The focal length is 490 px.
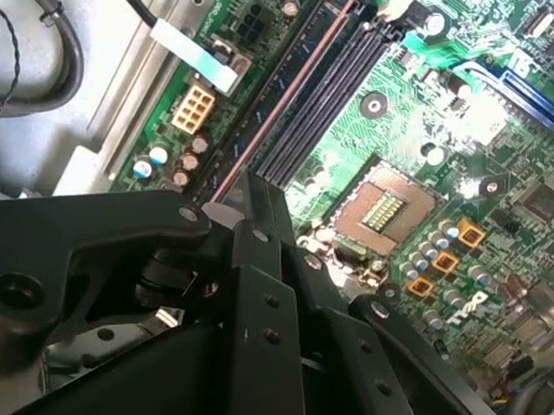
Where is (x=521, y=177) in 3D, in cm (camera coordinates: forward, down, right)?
(24.2, -1.4, 11.6)

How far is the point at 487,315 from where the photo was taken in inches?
11.20

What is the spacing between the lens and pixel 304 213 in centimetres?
23.9

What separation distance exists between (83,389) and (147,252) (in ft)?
0.132

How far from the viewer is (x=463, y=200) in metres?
0.245

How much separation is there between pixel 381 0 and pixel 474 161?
89 millimetres

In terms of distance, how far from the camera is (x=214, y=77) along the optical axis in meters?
0.181

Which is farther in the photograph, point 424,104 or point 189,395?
point 424,104

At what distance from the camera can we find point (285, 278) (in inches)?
4.67

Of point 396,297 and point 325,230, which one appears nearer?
point 325,230

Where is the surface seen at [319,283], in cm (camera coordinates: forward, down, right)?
(11.6, 1.8, 1.0)

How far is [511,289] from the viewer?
0.273 metres

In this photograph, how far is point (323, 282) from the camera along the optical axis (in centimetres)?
11.8

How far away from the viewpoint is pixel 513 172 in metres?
0.240

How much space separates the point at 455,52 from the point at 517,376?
0.586 feet

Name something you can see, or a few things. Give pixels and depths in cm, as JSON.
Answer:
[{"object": "green motherboard", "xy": [512, 167], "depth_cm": 23.9}, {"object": "ram", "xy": [277, 105], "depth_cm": 17.4}]

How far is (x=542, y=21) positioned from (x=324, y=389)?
187 mm

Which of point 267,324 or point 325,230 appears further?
point 325,230
